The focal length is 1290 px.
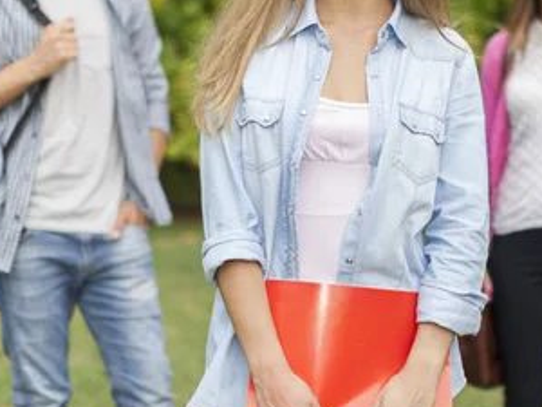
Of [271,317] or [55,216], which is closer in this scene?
[271,317]

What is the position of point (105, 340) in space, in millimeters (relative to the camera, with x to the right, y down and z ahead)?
(-503, 418, 3996)

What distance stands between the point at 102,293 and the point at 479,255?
178 cm

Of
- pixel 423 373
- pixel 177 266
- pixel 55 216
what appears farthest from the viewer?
pixel 177 266

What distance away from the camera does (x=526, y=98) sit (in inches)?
161

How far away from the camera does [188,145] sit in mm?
10079

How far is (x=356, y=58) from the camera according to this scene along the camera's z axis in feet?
8.17

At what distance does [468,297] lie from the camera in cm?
239

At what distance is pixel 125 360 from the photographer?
156 inches

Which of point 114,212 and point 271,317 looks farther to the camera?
point 114,212

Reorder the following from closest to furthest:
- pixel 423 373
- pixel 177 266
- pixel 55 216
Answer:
1. pixel 423 373
2. pixel 55 216
3. pixel 177 266

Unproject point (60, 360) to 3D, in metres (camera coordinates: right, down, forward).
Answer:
(-0.62, 0.47, 3.89)

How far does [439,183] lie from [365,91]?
9.0 inches

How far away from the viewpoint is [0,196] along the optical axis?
12.4ft

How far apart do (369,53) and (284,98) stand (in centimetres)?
20

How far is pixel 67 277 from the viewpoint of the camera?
153 inches

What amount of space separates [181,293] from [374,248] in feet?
20.6

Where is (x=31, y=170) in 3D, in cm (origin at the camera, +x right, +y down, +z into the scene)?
(-70, -10, 380)

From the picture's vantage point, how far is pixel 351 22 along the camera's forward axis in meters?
2.53

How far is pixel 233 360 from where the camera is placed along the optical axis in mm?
2422

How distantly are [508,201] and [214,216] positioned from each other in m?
1.93

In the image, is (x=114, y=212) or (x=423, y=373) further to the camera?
(x=114, y=212)

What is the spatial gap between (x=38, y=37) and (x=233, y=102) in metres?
1.56
